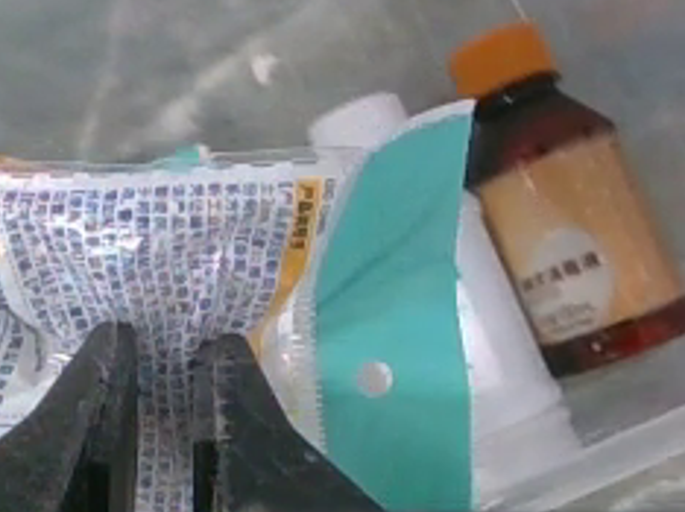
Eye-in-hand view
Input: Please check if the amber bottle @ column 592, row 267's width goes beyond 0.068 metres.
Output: No
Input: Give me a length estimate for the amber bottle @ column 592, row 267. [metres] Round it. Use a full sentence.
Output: At its longest, the amber bottle @ column 592, row 267 measures roughly 0.10 metres.
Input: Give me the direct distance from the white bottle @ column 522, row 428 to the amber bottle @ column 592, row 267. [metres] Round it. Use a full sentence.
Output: The 3D distance between the white bottle @ column 522, row 428 and the amber bottle @ column 592, row 267 comes to 0.05 metres.
